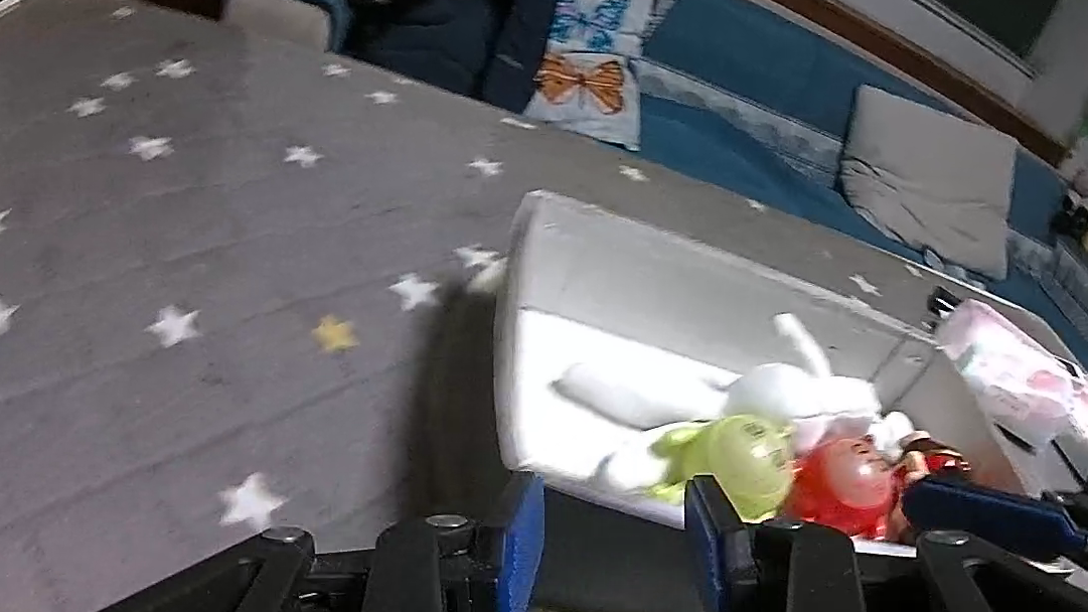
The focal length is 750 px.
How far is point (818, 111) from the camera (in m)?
2.083
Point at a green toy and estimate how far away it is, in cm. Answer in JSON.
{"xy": [746, 454], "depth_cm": 31.1}
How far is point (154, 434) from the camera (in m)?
0.246
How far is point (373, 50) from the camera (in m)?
1.231
